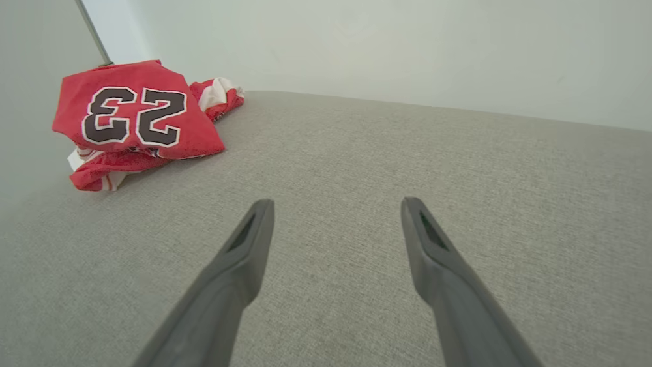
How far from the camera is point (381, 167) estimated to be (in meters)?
0.29

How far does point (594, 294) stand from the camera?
15.7 cm

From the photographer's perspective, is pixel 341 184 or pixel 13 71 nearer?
pixel 341 184

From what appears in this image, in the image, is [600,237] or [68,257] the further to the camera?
[68,257]

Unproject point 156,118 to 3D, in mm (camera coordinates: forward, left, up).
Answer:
(345, 176, 68)

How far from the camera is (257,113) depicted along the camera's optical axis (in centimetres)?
47.9

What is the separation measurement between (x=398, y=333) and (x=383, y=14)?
559 mm

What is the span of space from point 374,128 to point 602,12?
0.35 meters

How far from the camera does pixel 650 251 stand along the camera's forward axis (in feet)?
0.55

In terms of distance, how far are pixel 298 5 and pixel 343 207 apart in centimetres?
56.4

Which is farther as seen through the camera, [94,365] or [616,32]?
[616,32]

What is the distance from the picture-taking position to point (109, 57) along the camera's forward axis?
3.462 feet

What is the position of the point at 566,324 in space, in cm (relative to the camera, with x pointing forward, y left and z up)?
(14.9, -12.4, -7.3)

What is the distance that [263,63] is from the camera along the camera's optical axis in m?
0.81

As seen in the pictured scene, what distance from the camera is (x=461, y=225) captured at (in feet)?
0.70

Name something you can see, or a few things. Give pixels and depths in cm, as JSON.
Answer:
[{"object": "jersey", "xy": [133, 119], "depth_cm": 33.4}]

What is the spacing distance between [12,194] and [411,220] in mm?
1216

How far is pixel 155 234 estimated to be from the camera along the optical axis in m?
0.29
